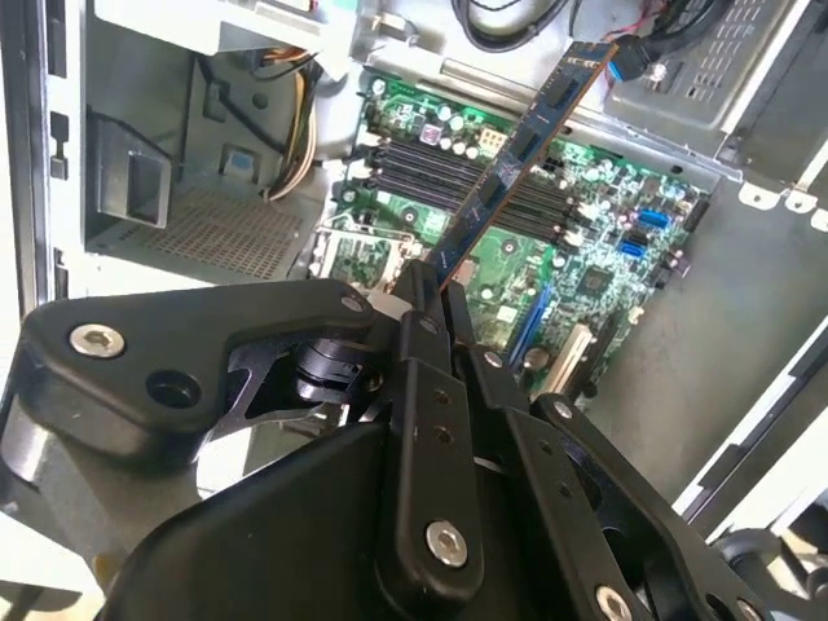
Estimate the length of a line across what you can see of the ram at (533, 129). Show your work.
Physical span ≈ 7.9 cm
Opposite edges: (434, 266), (598, 42)
Span in the image = √((598 - 434)² + (266 - 42)²) = 278 px
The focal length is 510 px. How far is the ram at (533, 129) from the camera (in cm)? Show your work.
Distance = focal length × physical span / span in the image = 510 × 7.9 / 278 = 14.5 cm
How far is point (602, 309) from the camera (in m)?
0.390
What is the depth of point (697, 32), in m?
0.234
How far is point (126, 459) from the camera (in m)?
0.064
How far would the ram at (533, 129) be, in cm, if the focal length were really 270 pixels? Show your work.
Distance = focal length × physical span / span in the image = 270 × 7.9 / 278 = 7.7 cm
